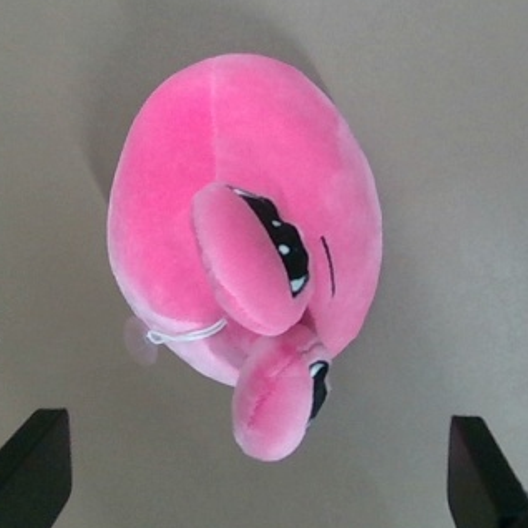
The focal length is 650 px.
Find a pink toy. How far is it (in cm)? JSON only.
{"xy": [246, 211], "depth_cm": 25.6}
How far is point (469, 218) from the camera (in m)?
0.427
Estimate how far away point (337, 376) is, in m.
0.468
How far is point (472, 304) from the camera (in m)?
0.447
